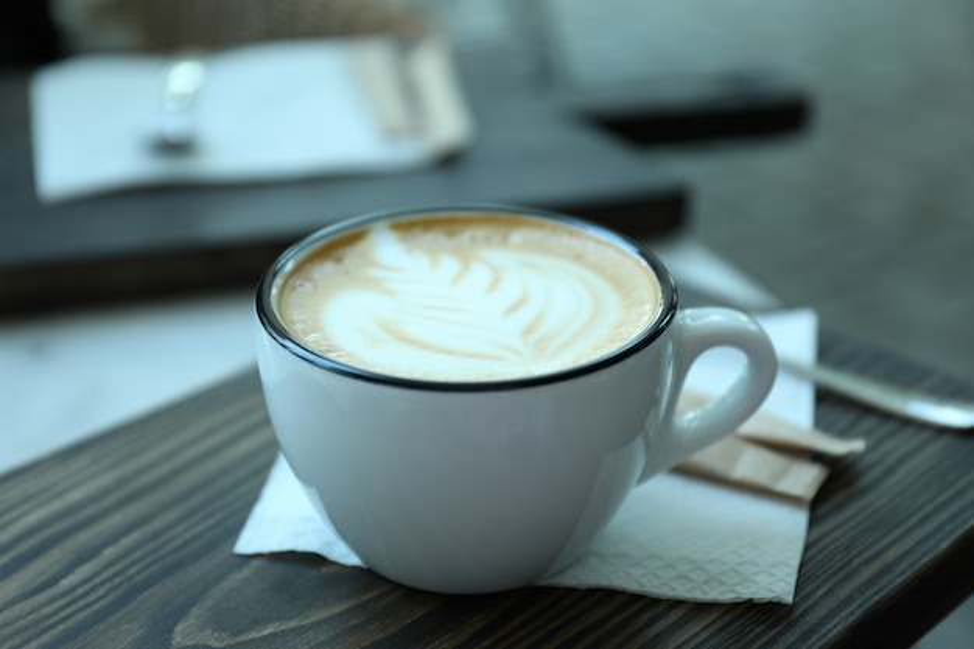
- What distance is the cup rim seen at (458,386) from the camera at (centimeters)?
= 35.9
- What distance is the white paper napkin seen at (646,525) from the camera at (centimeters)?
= 42.3
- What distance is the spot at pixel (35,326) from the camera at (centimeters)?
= 58.5
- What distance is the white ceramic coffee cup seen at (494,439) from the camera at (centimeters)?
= 36.5
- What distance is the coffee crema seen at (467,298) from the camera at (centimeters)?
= 41.4
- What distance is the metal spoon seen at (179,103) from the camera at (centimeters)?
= 69.6
